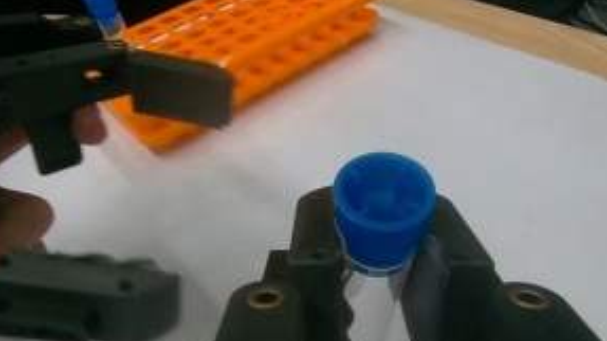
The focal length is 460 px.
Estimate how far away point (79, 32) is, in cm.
18.4
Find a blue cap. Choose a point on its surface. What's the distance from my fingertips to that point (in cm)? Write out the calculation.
Where the fingertips would meet: at (361, 229), depth ≈ 11.2 cm
Blue cap: at (385, 210), depth ≈ 9.2 cm
Forward = object depth - fingertip depth = 9.2 - 11.2 = -2.0 cm
Right of the fingertips ≈ 0.3 cm
Down from the fingertips ≈ -0.5 cm
Distance = √(forward² + right² + down²) = √((-2.0)² + 0.3² + (-0.5)²) = 2.1 cm
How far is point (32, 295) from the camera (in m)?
0.10
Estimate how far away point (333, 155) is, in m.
0.32
